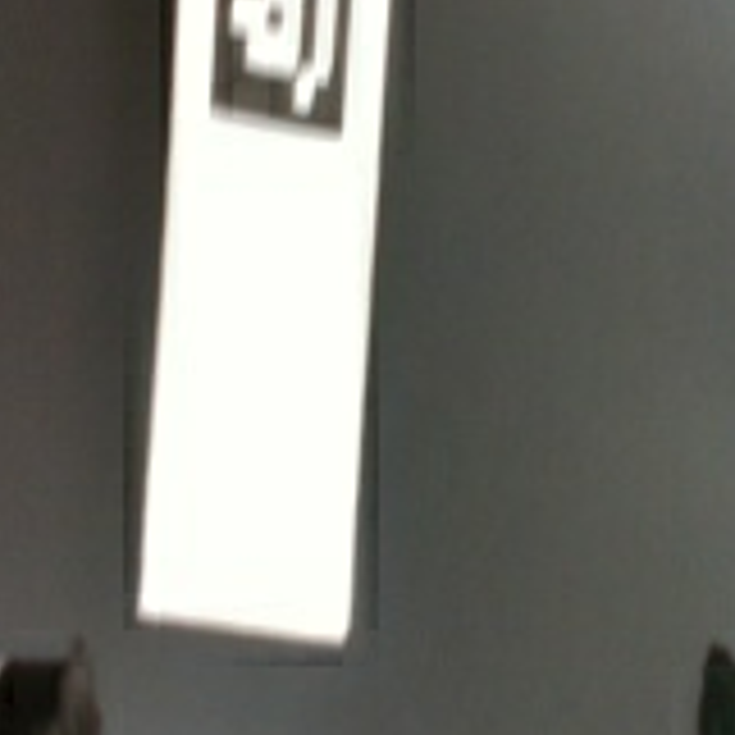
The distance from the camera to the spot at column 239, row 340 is eleven centimetres.
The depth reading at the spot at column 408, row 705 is fourteen centimetres.
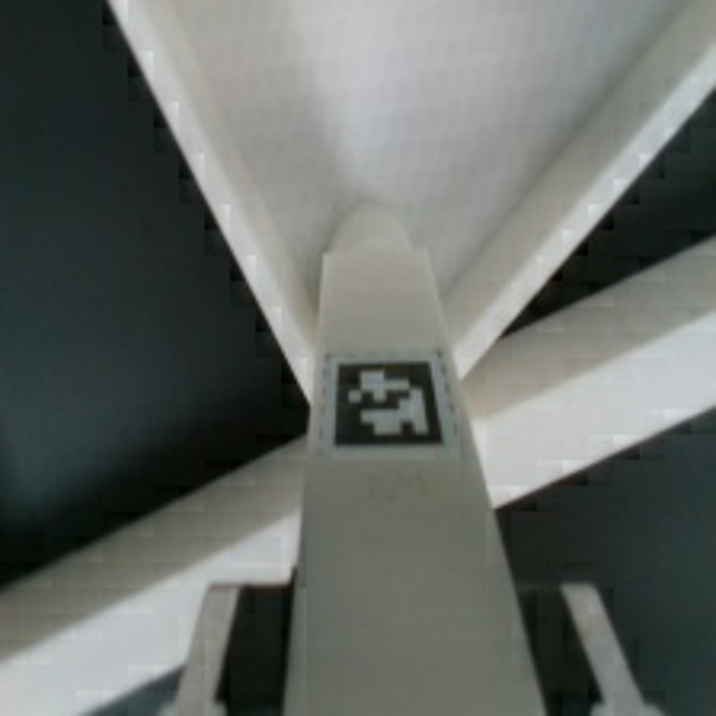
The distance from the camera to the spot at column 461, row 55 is seventeen centimetres.
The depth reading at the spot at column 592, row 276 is nineteen centimetres.
